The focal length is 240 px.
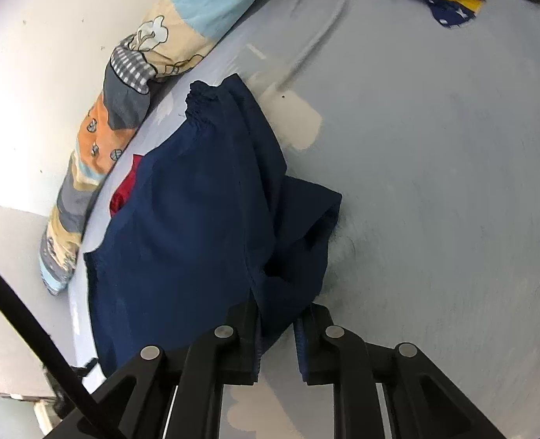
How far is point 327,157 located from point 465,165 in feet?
0.310

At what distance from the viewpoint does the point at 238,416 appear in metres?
0.155

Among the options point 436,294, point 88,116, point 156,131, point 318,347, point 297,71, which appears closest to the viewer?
point 318,347

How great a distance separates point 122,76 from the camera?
332 mm

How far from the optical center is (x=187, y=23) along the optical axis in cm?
29.4

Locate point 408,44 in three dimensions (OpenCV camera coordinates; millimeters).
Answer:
(112, -144, 133)

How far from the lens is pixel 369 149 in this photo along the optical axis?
143 mm

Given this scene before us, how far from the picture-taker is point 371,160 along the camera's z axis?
0.461ft

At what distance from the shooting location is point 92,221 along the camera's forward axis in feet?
2.019

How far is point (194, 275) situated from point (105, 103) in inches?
18.80

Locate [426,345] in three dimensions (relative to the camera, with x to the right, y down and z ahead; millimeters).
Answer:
(84, 68, 96)

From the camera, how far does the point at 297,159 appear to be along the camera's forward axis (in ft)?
0.580

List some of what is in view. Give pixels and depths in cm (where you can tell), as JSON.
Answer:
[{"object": "white wall", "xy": [23, 69]}, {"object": "patchwork cartoon-print quilt roll", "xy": [128, 82], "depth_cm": 33.9}, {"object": "sheet", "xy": [452, 187], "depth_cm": 10.6}]

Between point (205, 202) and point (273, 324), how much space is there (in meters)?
0.147

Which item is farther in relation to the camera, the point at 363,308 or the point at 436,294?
the point at 363,308

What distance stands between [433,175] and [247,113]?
0.535ft

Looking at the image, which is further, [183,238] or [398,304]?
[183,238]

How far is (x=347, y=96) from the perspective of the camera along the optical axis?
0.161 m
